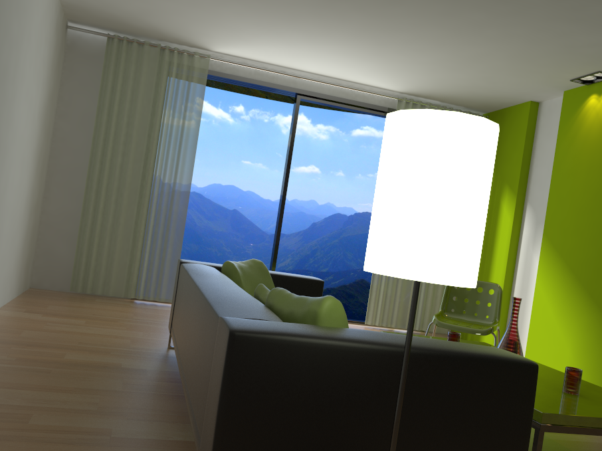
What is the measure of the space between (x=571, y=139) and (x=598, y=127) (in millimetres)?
321

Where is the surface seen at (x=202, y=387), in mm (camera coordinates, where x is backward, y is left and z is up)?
(-2012, 337, -557)

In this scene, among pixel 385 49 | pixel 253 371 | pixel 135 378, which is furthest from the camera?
pixel 385 49

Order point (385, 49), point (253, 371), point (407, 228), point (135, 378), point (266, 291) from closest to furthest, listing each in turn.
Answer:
point (407, 228) → point (253, 371) → point (266, 291) → point (135, 378) → point (385, 49)

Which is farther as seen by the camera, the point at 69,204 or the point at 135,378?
the point at 69,204

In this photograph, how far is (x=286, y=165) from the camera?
254 inches

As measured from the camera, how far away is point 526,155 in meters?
6.16

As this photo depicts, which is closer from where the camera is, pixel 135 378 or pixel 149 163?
pixel 135 378

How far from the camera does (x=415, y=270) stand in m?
1.35

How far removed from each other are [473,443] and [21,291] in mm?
4714

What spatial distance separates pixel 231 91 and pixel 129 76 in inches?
265

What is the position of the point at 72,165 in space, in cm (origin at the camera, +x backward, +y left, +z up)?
(-585, 228, 60)

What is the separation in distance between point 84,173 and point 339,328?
467 cm

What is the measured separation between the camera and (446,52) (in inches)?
199

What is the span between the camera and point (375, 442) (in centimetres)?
173

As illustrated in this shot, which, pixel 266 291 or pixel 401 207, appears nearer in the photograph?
pixel 401 207

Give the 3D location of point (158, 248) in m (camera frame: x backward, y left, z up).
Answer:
(-5.96, 1.45, -0.23)

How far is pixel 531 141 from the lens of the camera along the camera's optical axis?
20.2 ft

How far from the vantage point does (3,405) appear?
98.6 inches

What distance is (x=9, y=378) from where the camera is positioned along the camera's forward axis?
288cm

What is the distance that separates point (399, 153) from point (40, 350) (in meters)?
2.90

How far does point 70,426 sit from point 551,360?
14.2 feet

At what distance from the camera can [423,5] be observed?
4179 mm
